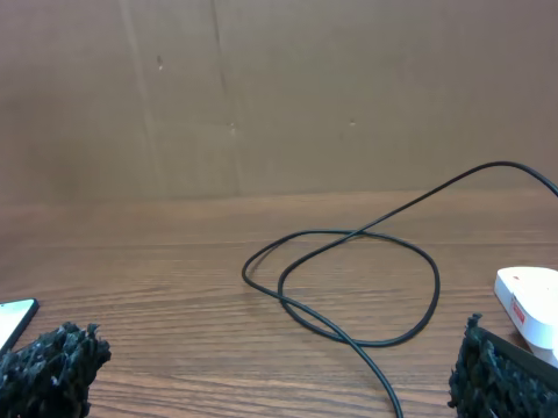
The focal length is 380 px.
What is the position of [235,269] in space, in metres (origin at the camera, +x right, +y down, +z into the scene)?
(-0.052, 0.073, 0.454)

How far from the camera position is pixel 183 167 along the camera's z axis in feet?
2.15

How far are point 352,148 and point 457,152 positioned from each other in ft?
0.53

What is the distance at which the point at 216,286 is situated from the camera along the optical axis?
42.8cm

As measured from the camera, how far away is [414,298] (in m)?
0.37

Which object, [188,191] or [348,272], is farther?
[188,191]

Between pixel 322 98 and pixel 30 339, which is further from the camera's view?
pixel 322 98

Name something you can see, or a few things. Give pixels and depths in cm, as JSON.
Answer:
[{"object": "brown wall", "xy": [258, 94], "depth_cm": 58.6}]

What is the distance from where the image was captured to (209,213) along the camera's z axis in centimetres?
60.6

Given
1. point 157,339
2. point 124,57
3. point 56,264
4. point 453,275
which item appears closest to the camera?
point 157,339

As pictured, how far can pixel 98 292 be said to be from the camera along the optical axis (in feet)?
1.44

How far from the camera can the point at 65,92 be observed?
62.5 cm

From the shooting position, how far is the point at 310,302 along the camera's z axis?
38.7 cm

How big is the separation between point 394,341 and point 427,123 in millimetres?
370

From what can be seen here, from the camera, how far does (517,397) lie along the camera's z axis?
73 millimetres

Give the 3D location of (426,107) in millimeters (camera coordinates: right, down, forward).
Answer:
(220, -152, 561)

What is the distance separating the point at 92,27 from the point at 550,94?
0.69 metres

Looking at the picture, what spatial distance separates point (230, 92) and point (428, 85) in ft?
0.97
